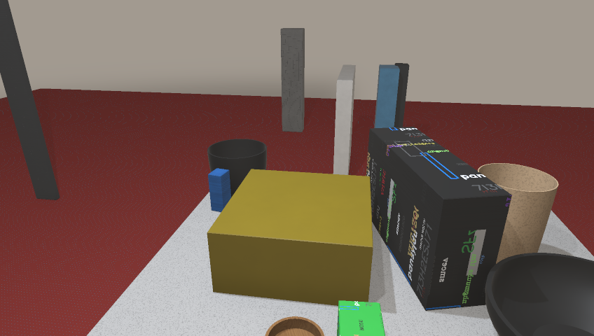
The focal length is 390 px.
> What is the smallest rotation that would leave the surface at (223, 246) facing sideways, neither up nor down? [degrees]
0
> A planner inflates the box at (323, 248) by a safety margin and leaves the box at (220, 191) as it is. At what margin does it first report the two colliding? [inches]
1.9
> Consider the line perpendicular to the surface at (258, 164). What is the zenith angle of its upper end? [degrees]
87
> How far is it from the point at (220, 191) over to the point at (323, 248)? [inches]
10.1
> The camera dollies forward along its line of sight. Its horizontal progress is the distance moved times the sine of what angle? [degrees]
67
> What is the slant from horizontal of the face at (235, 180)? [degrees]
83
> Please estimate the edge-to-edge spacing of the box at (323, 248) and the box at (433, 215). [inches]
0.4
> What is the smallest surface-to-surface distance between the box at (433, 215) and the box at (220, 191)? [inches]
8.6
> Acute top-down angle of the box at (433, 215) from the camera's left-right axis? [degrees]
83
